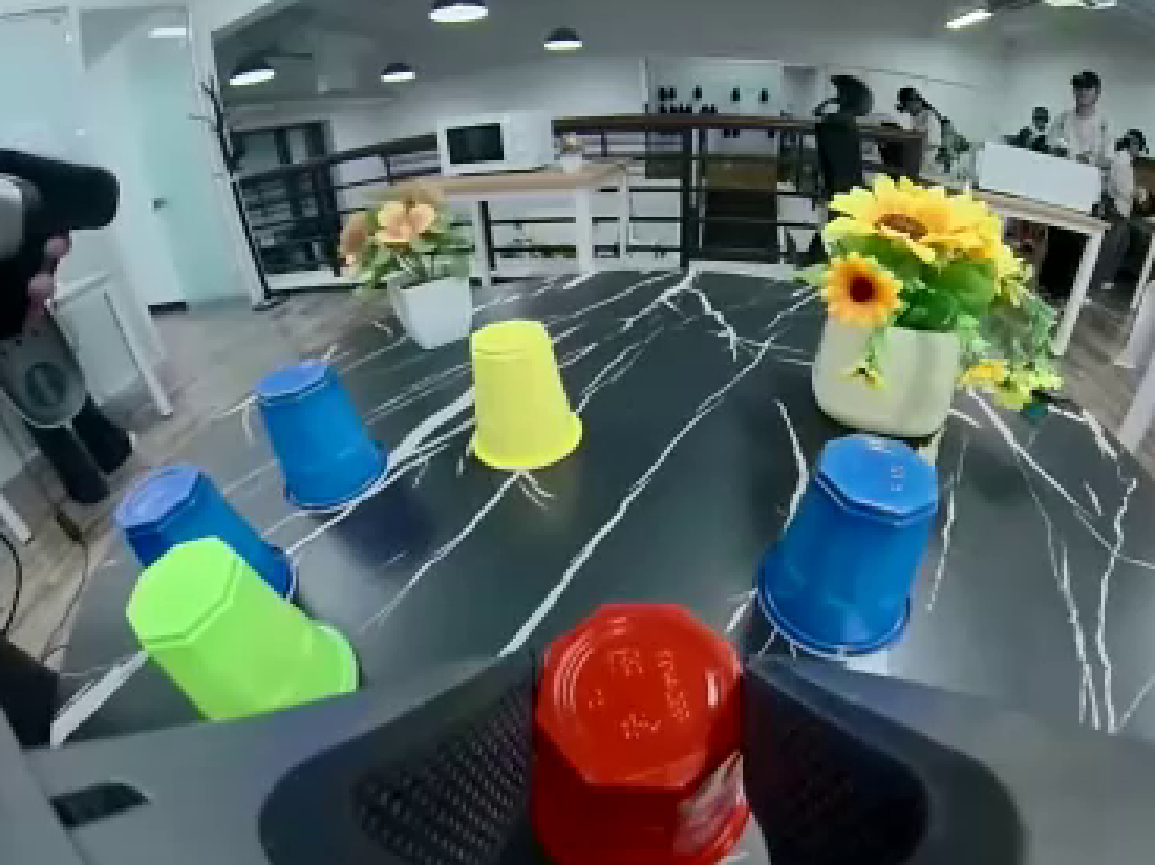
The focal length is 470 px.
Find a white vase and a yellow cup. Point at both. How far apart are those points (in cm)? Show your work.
White vase: at (923, 363), depth: about 28.6 cm
Yellow cup: at (523, 423), depth: about 28.9 cm
Gap across the image: about 26.3 cm
Depth gap = 28.9 - 28.6 = 0.3 cm
Total distance = sqrt(gap across the image^2 + depth gap^2) = sqrt(26.3^2 + 0.3^2) = 26.3 cm
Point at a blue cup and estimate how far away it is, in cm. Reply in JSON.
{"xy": [838, 567], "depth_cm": 17.2}
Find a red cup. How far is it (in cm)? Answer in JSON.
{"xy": [637, 803], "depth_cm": 9.6}
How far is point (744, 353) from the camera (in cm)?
42.9
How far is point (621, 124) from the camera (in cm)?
249.2
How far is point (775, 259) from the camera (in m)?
3.119
